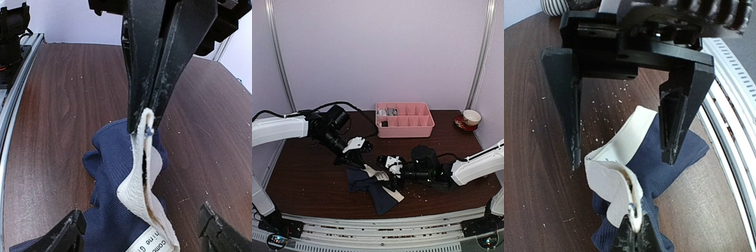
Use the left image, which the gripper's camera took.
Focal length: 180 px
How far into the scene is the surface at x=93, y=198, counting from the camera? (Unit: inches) The surface at x=93, y=198 sits about 8 inches away.
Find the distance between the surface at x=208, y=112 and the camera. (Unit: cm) Its depth is about 38 centimetres.
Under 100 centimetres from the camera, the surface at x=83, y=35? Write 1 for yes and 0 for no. 1
